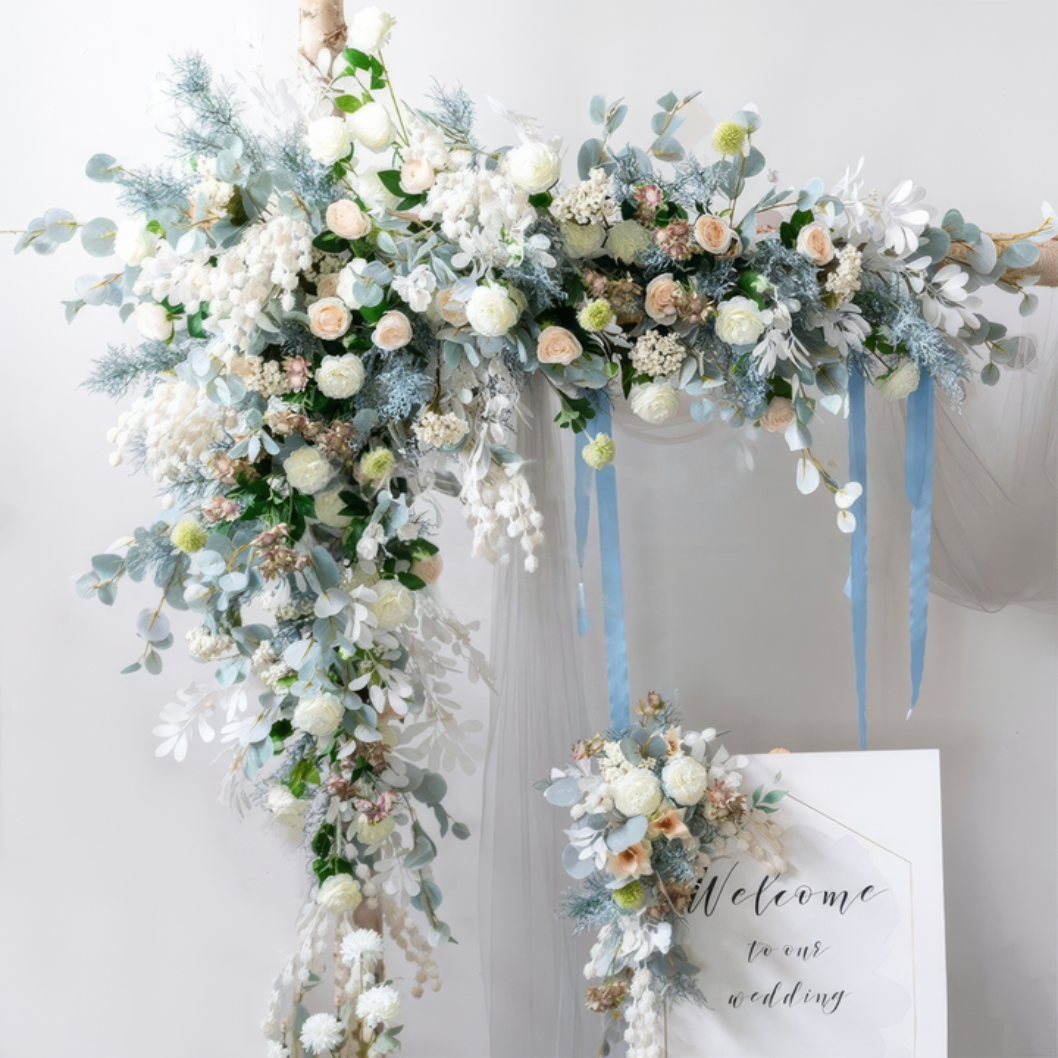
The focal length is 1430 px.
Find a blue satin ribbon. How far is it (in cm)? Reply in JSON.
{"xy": [860, 547], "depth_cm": 200.5}
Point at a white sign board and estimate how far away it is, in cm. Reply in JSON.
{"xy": [826, 920], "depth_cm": 197.9}
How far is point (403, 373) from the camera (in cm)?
180.7
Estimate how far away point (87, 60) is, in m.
2.167
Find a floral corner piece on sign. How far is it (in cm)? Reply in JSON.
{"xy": [650, 857], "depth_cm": 189.8}
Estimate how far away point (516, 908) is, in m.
2.045
